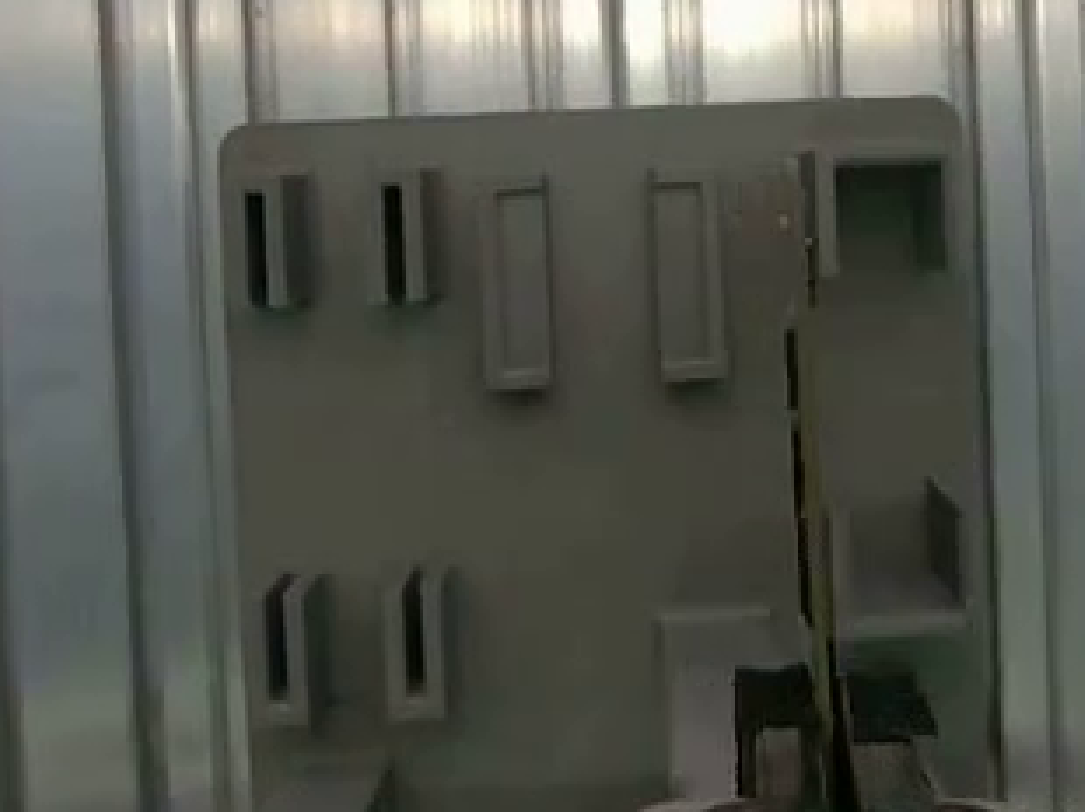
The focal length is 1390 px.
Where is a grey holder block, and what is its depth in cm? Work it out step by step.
Position in the image: (684, 197)
Edge pixels: (682, 174), (695, 381)
Span in pixels = sqrt((695 - 682)^2 + (381 - 174)^2) = 207 px
Actual span ≈ 5.6 cm
Depth = focal length * actual span / span in pixels = 1390 * 5.6 / 207 = 37.6 cm
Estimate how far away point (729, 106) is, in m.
0.390
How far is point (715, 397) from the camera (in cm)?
38.9
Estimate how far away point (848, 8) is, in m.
0.397
